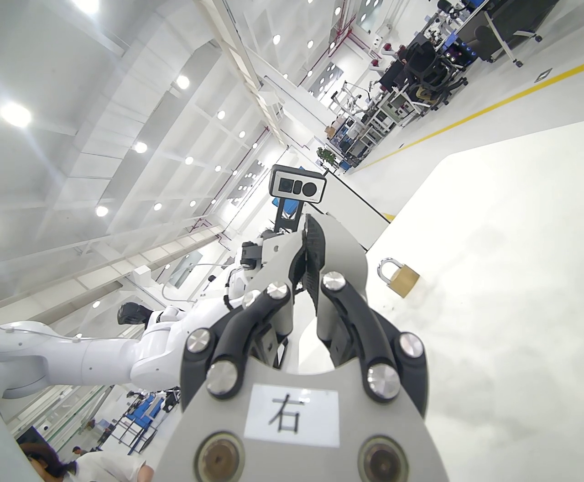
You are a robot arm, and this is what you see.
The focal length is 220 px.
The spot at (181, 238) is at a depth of 6.33 meters.
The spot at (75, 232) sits 3.75 meters from the camera.
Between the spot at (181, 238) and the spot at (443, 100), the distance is 6.92 meters.
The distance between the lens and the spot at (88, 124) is 3.00 meters.
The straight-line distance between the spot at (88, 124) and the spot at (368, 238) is 4.26 meters.
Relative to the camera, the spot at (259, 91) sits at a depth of 5.05 meters.
